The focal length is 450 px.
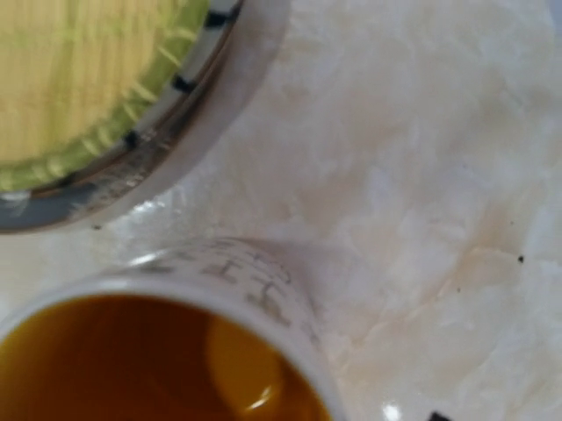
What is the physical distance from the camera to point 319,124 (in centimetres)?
19.6

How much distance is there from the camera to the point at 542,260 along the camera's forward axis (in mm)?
197

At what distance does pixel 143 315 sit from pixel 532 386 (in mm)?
192

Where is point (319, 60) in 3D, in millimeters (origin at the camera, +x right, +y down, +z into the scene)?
(19, -68, 195)

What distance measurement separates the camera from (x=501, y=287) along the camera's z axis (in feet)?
0.647

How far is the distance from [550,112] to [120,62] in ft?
0.639

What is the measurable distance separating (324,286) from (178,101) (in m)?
0.101

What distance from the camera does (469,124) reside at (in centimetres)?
19.6

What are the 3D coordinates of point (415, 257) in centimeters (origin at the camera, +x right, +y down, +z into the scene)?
(6.3, 2.1, 19.7)

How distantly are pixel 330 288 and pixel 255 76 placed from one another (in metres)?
0.100

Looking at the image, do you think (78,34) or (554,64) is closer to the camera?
(78,34)

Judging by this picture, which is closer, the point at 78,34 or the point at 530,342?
the point at 78,34

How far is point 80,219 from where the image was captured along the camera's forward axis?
19.7 cm

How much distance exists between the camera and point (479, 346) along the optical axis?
19.8cm

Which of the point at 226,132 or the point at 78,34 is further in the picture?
the point at 226,132

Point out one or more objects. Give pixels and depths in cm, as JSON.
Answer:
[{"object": "striped plate", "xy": [189, 88], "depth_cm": 15.5}]

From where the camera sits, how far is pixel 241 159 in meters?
0.196

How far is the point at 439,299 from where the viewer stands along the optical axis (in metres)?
0.197
